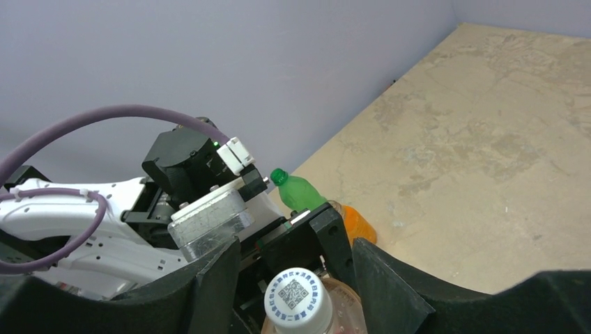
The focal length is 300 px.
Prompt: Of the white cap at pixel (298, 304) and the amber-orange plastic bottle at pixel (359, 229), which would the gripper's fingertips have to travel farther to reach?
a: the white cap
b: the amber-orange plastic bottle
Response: b

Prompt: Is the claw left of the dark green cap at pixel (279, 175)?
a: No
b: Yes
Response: a

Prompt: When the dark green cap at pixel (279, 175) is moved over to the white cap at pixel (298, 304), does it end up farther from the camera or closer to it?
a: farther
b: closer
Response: b

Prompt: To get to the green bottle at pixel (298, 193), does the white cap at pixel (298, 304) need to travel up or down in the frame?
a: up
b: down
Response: a

